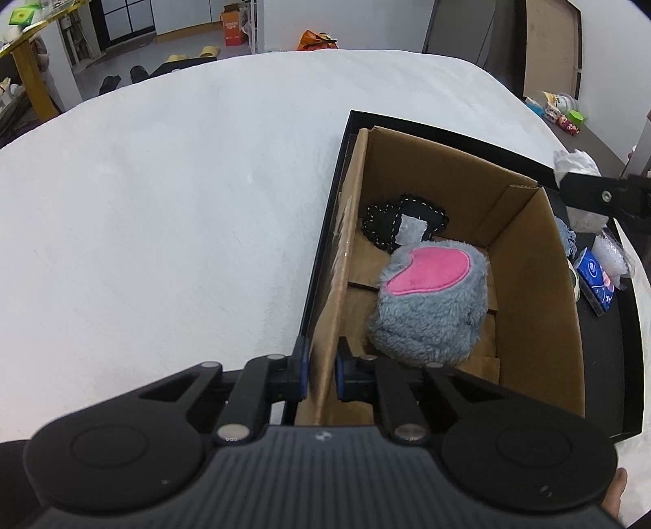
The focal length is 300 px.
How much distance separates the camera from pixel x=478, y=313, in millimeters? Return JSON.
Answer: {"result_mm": 172}
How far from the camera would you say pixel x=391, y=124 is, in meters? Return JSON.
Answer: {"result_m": 0.321}
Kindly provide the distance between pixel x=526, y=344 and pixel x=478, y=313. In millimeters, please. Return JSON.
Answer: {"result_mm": 53}
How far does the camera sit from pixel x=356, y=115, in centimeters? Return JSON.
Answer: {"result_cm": 32.1}
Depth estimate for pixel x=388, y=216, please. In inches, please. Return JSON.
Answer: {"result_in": 9.2}
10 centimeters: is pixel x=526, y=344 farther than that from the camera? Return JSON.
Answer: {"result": true}
